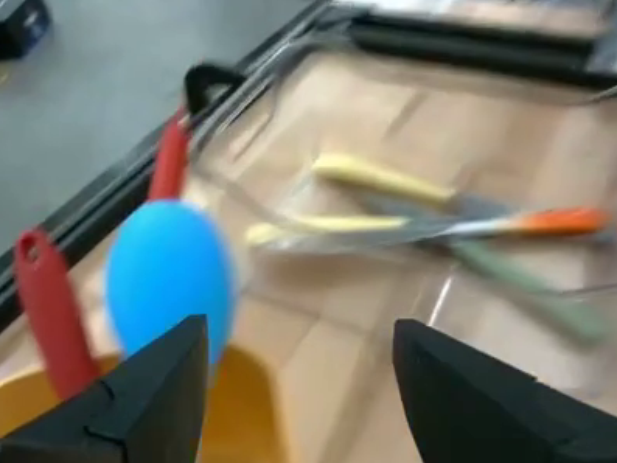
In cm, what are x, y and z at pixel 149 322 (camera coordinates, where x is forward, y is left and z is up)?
(18.9, 6.2, -3.5)

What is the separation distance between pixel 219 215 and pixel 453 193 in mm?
179

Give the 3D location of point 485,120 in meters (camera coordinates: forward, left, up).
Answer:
(0.466, -0.155, 0.098)

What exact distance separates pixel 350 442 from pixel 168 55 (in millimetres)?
2753

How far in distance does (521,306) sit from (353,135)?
21.3cm

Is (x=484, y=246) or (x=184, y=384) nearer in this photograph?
(x=184, y=384)

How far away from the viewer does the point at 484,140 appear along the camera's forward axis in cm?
44.4

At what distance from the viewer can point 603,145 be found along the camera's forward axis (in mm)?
430

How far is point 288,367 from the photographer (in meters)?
0.298

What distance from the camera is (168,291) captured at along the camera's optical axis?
0.194 metres

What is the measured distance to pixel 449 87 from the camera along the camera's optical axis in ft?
1.671

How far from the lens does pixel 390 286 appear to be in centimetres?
33.6

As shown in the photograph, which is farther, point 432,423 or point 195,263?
point 195,263

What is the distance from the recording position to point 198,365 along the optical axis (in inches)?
3.49

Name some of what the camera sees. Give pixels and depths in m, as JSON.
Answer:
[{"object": "blue spoon", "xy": [168, 278], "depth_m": 0.196}]

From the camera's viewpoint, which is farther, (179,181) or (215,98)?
(215,98)

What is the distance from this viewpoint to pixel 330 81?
1.745 ft

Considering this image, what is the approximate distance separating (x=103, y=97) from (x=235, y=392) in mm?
2508
